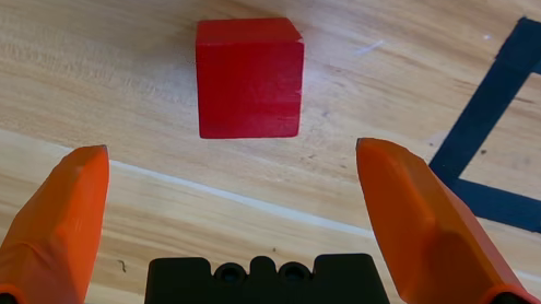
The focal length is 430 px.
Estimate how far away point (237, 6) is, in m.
0.19
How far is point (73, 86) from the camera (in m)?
0.21
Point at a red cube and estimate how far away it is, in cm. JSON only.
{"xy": [249, 59], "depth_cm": 15.8}
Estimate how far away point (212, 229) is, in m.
0.25
